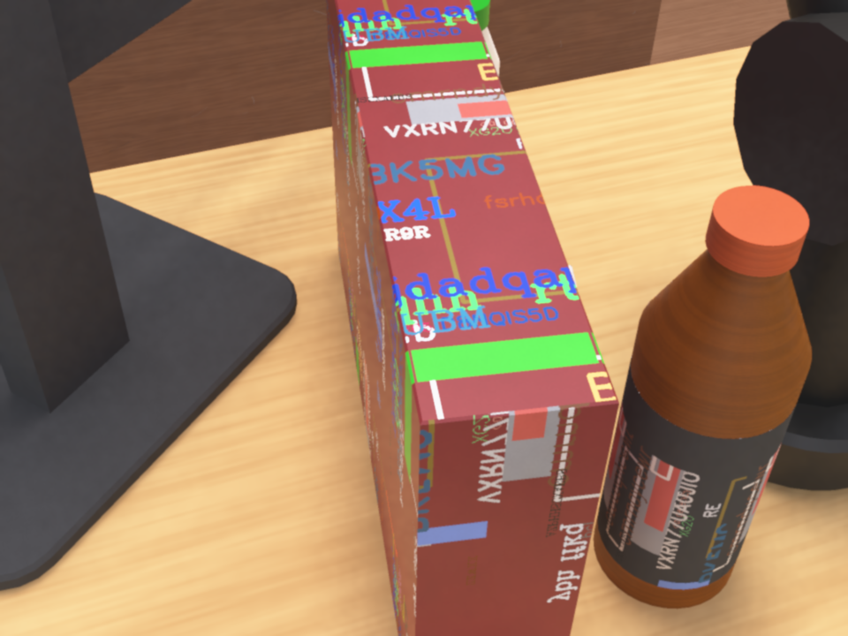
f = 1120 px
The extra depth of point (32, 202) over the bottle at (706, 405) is 0.08 meters.
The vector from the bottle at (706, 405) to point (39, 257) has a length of 0.28 meters.
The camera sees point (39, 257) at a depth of 0.47 meters.
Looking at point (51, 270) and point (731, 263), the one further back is point (51, 270).
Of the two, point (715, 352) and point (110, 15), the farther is point (110, 15).
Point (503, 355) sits 0.32 meters from the camera.
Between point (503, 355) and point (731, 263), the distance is 0.09 meters.
